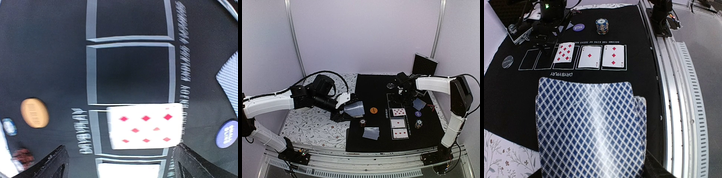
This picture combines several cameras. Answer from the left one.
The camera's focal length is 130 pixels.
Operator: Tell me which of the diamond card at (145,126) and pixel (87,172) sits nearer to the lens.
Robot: The diamond card at (145,126).
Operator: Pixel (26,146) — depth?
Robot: 0.181 m.
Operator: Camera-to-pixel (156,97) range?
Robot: 0.139 m.
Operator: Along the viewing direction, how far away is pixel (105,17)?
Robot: 0.132 m.
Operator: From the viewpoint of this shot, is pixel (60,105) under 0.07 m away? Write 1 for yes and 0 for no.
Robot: 0
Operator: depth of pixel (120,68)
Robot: 0.139 m.
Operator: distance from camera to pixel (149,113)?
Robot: 0.143 m.
